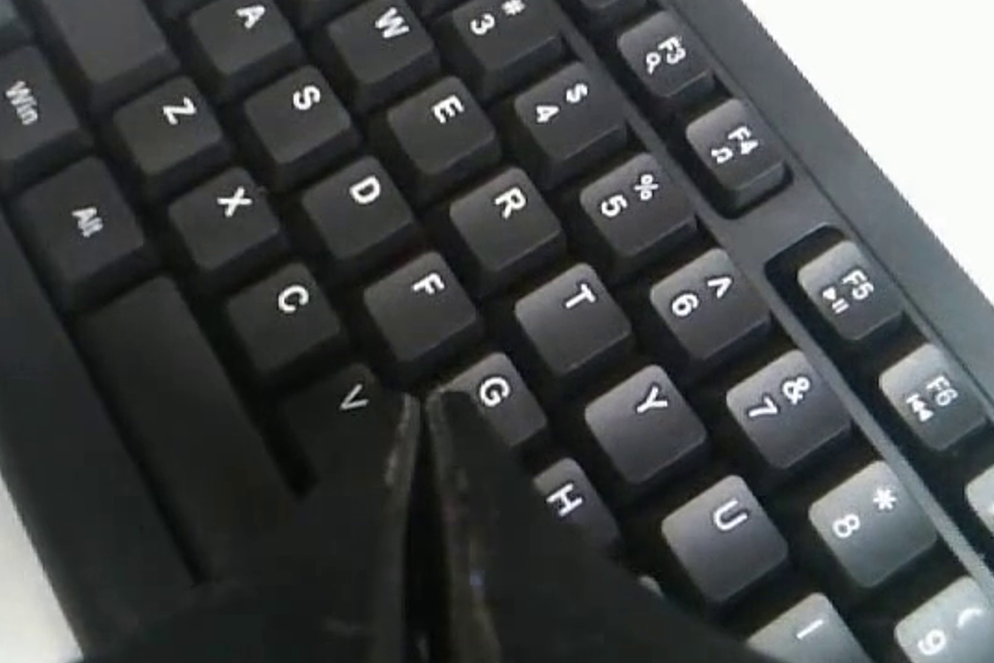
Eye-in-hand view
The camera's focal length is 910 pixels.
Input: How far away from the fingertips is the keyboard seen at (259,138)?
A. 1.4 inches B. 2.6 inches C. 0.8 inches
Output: B
